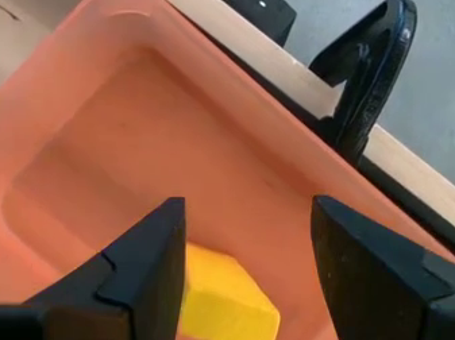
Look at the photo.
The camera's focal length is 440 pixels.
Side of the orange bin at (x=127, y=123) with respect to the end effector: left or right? left
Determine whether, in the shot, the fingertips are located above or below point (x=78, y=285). above
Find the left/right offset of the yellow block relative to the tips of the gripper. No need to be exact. left by 6 mm
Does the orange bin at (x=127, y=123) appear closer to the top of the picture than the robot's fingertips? yes
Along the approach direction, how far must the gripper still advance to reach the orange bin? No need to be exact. 119 mm
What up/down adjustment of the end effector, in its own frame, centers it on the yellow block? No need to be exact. down by 40 mm
